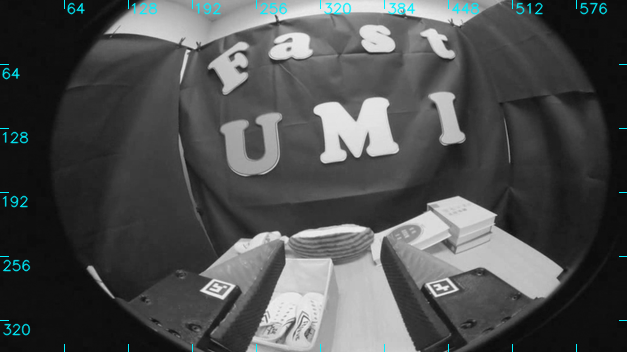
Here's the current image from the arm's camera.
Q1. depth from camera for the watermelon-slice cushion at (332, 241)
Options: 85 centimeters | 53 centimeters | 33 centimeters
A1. 53 centimeters

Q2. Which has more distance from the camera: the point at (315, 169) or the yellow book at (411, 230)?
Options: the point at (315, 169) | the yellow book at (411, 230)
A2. the point at (315, 169)

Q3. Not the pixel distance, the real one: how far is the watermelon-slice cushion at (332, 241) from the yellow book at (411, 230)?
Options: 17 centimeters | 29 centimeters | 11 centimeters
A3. 29 centimeters

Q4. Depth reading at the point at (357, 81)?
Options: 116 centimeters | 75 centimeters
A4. 75 centimeters

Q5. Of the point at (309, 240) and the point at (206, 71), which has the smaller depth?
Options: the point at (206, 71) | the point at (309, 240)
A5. the point at (309, 240)

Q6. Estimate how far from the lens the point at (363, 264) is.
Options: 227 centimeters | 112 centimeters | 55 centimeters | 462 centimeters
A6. 55 centimeters

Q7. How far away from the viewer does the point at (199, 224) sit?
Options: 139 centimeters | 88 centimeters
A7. 88 centimeters

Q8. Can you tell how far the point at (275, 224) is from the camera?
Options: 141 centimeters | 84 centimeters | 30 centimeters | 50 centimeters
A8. 84 centimeters

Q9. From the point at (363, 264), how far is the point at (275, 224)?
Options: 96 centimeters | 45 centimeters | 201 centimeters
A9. 45 centimeters

